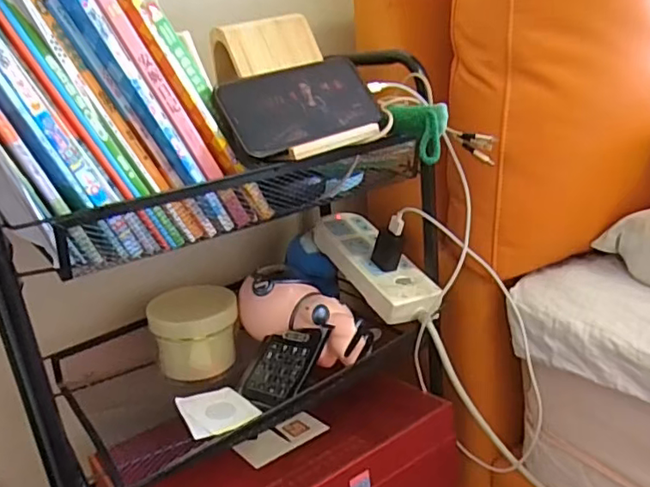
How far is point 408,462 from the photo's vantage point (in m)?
0.62

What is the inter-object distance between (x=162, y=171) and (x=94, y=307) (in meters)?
0.51

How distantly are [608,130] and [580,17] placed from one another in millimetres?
116

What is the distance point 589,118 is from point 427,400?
0.36m

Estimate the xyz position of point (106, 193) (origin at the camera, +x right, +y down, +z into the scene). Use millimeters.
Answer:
(-158, -36, 415)

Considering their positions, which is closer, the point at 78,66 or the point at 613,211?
the point at 78,66

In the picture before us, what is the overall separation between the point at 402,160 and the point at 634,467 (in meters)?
0.40

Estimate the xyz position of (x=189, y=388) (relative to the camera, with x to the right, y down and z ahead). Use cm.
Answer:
(-15.4, 16.5, 64.7)

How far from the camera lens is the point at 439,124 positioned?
503 mm

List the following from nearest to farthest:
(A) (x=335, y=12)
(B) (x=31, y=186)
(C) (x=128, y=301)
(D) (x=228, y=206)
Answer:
1. (B) (x=31, y=186)
2. (D) (x=228, y=206)
3. (A) (x=335, y=12)
4. (C) (x=128, y=301)

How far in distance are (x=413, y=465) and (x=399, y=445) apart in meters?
0.04

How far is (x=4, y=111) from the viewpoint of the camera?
0.36 meters

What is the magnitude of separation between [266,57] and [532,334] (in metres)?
0.39

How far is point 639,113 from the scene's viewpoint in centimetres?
57.9

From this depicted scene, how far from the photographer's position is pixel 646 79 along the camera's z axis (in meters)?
0.57

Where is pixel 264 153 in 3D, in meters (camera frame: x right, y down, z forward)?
(-0.049, -0.075, 0.470)

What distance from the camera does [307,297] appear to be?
0.64 m

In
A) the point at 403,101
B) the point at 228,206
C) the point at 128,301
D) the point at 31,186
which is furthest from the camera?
the point at 128,301

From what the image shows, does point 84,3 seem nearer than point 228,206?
Yes

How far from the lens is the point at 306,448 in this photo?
612mm

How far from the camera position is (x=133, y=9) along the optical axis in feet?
1.37

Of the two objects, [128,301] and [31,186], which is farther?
[128,301]

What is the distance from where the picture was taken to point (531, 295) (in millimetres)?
631
